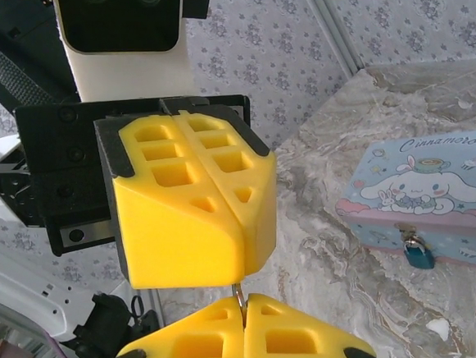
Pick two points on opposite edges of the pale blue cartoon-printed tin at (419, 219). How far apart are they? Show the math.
Actual span ≈ 15.4 cm
Endpoints: (419, 138), (419, 267)
Apparent span = 267 - 138 = 129 px
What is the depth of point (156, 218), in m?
0.081
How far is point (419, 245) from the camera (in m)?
0.338
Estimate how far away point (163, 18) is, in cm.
12.5
